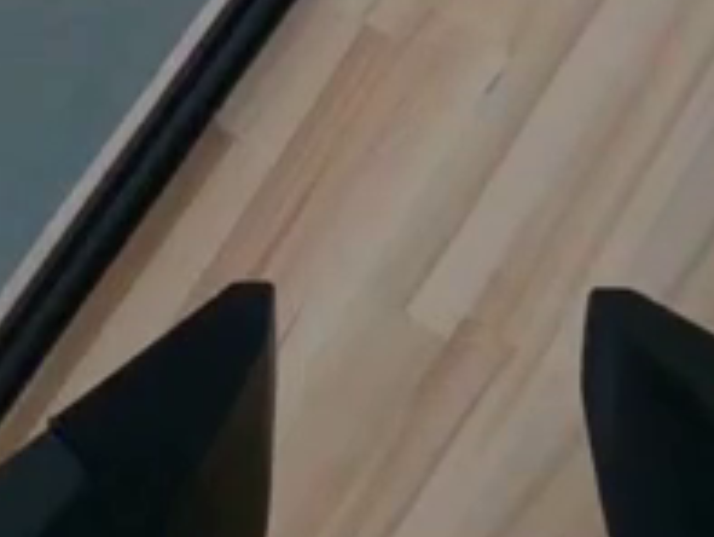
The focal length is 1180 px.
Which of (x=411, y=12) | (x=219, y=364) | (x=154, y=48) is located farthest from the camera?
(x=154, y=48)

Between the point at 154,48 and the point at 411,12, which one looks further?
the point at 154,48

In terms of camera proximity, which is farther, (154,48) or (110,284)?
(154,48)

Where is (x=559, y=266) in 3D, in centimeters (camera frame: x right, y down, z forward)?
(8.5, -0.2, 49.6)

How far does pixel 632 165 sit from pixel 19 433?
0.30m

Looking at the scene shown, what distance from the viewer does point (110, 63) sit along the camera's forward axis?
5.201ft

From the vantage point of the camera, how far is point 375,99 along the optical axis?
0.54 metres

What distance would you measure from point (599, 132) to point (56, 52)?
1249mm

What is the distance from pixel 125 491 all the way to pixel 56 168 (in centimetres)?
155.2

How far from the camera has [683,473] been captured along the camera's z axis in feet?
0.28

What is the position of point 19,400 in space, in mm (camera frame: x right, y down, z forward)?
(-155, 60, 546)

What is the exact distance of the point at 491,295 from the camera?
0.50 meters

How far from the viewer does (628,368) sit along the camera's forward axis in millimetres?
94

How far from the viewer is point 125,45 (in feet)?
5.21

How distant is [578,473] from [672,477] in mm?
396

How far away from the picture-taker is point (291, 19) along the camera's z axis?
1.831 feet

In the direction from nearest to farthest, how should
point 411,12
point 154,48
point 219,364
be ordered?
point 219,364 → point 411,12 → point 154,48

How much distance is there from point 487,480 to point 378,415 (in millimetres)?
52

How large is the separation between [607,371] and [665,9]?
0.44 metres

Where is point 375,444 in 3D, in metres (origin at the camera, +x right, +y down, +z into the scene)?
(0.007, 0.072, 0.498)

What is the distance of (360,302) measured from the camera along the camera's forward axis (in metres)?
0.52

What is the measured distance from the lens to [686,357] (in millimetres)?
90
